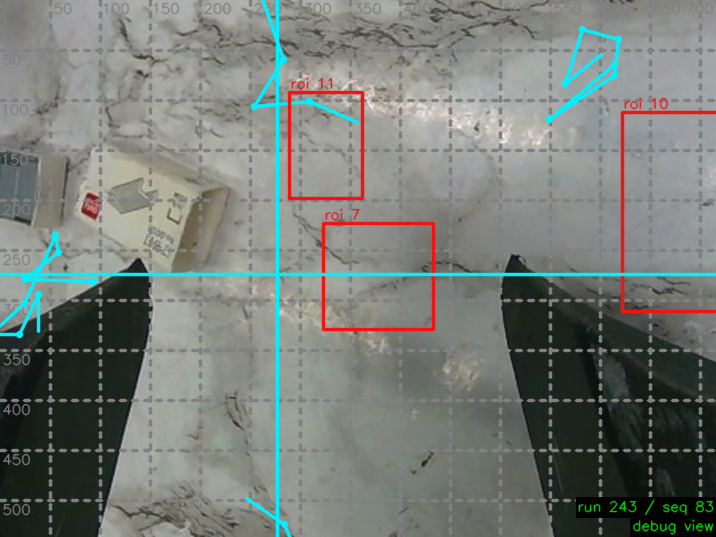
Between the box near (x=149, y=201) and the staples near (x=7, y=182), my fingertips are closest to the box.
